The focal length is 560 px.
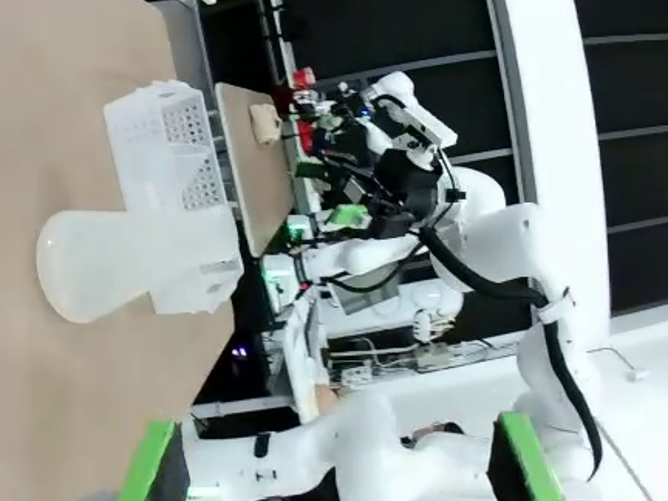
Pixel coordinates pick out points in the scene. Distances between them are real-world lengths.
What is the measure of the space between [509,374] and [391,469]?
13.626 ft

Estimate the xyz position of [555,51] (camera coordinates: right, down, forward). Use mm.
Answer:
(1739, -1581, 3992)

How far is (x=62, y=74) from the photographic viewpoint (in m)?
0.520

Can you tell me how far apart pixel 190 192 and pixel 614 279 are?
4.827 metres

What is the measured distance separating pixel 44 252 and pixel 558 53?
4.383 metres

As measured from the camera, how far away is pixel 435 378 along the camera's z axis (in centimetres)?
486.8

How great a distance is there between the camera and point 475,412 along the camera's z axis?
4.234 meters

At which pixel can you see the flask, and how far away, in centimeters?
(135,260), 44.0 centimeters

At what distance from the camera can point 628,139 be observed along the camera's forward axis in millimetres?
4315

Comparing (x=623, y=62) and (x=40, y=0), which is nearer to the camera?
(x=40, y=0)

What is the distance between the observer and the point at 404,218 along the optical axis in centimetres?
66.7

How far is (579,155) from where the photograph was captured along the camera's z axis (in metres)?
4.253

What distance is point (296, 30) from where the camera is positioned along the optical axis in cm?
408.4

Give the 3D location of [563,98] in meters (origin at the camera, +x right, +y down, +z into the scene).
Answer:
(1.827, -1.232, 4.110)

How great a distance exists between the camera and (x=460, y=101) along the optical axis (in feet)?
14.123

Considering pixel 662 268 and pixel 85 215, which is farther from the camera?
pixel 662 268

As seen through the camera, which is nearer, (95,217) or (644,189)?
(95,217)

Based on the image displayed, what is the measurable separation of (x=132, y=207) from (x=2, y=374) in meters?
0.318
